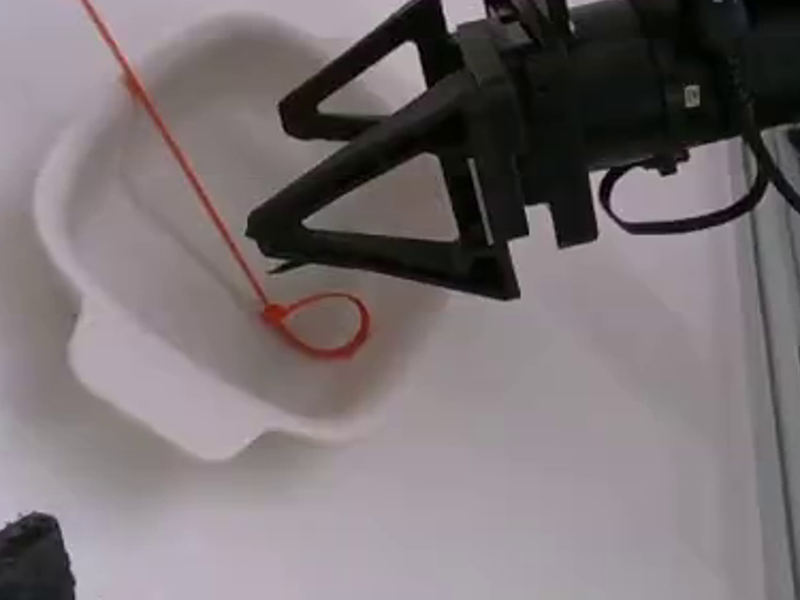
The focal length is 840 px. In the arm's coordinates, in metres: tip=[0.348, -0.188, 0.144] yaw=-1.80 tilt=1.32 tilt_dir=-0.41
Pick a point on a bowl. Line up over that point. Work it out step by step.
Bowl: at (126, 376)
Going straight down, the gripper lands: below the image
Gap right in the image ≈ -0.025 m
Gap up in the image ≈ 0.099 m
Image right, in the arm's axes = (cos(yaw), sin(yaw)) = (cos(-1.80), sin(-1.80)) = (-0.227, -0.974)
Image up, in the arm's axes = (-sin(yaw), cos(yaw)) = (0.974, -0.227)
Move = gap right · image right + gap up · image up = -0.025 · (-0.227, -0.974) + 0.099 · (0.974, -0.227) = (0.102, 0.002) m
Target = tip + move = (0.348, -0.188) + (0.102, 0.002) = (0.450, -0.186) m
Distance to move = √(0.102² + 0.002²) = 0.102 m
Lined up before the move (within 0.02 m)? 0.102 ≥ 0.02, so no
